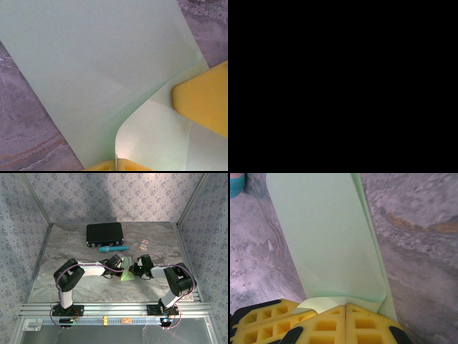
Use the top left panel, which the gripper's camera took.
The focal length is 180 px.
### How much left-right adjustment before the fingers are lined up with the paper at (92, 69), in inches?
0.5 in left, more or less.

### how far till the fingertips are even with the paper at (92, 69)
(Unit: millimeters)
21 mm along the approach axis.

